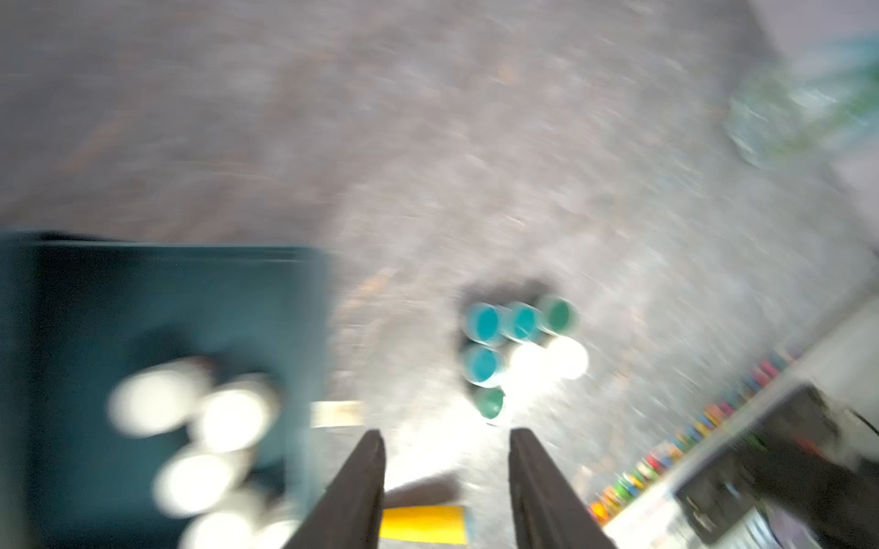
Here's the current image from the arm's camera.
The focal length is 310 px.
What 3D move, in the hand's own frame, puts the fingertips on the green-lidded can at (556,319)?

right 0.104 meters, down 0.076 meters, forward 0.170 meters

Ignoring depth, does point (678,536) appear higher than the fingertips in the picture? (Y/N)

N

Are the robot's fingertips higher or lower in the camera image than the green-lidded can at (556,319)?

lower

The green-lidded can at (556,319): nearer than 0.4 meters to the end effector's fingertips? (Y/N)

Y

